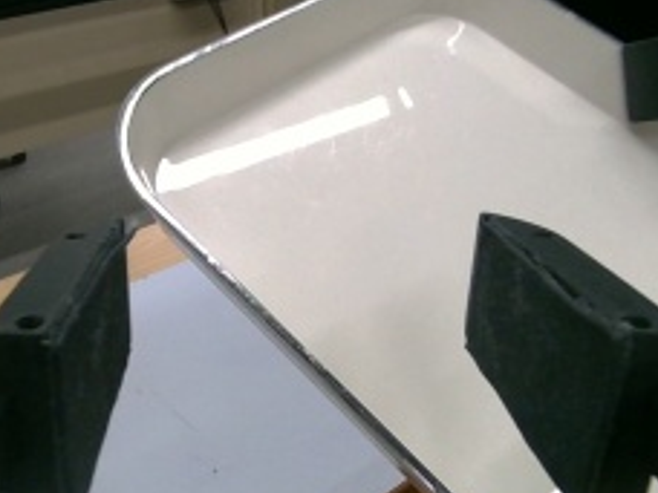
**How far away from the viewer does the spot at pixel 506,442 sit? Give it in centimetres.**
about 13.5 centimetres

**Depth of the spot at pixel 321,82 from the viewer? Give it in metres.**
about 0.197 metres

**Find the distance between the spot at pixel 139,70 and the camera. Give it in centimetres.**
about 137.6 centimetres

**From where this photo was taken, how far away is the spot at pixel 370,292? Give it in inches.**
about 6.4 inches

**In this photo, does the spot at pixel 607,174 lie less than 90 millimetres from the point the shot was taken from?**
no

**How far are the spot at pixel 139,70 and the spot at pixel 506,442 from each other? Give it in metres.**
about 1.399 metres

